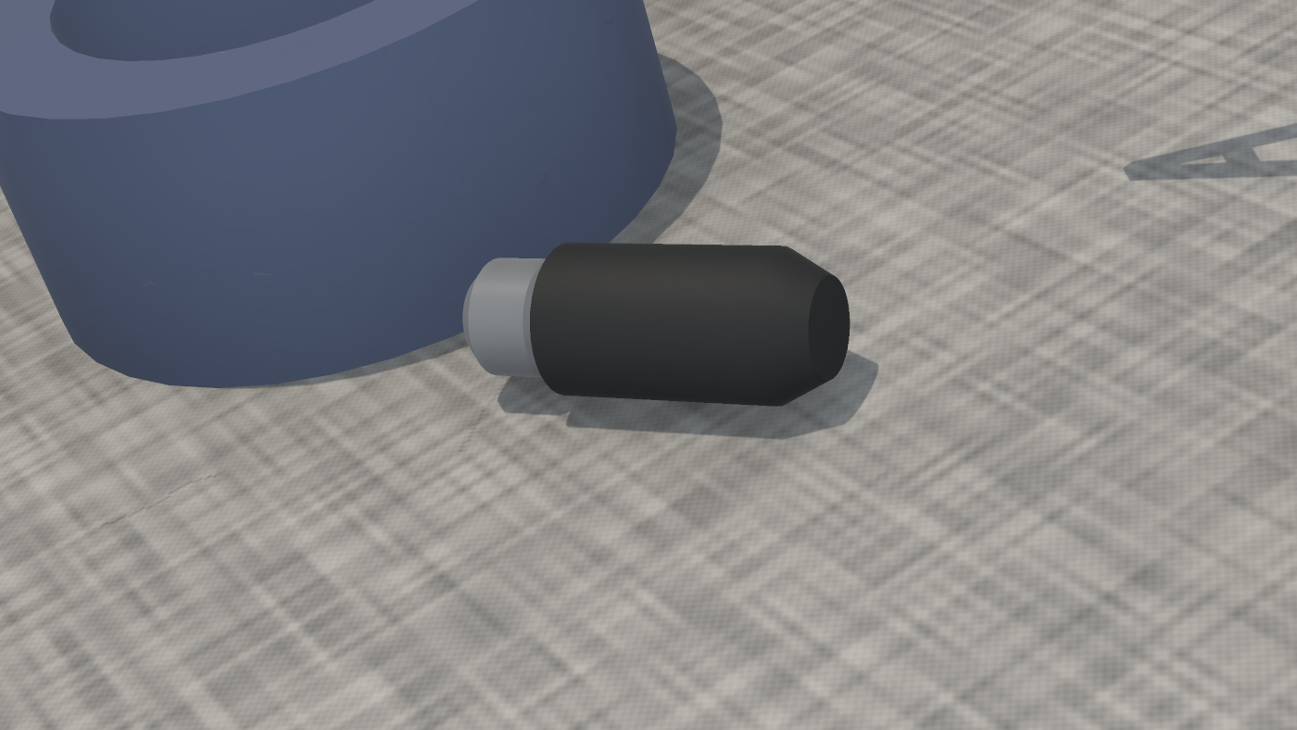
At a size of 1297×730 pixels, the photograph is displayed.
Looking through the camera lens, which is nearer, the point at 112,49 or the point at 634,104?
the point at 634,104

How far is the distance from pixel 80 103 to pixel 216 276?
3.2cm

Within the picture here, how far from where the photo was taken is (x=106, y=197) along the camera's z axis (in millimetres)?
335

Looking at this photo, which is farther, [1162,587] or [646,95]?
[646,95]

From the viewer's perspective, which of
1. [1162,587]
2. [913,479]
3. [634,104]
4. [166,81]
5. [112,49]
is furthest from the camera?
[112,49]

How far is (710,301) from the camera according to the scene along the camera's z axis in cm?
29.8

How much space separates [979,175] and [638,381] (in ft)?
0.24

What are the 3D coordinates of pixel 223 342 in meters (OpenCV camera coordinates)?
(-0.065, -0.003, 0.344)

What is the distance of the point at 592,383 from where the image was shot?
31.1 cm

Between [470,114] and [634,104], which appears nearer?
[470,114]

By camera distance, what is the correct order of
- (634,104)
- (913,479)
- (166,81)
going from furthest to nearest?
(634,104), (166,81), (913,479)

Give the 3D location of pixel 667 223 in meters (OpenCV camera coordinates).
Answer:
(0.003, -0.022, 0.358)

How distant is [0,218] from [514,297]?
0.493 ft

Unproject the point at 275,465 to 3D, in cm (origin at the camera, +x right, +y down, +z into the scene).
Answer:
(-5.4, 1.5, 32.8)

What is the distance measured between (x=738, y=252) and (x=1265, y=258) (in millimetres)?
73

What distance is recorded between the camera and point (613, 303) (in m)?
0.30

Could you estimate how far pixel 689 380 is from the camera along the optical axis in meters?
0.30

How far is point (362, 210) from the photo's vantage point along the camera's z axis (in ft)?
1.09

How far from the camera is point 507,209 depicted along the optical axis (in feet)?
1.12

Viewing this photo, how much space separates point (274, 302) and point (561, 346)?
5.4 centimetres

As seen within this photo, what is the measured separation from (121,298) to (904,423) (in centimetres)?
12.6

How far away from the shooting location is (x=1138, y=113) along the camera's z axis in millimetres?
350

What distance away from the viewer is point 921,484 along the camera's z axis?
286 mm
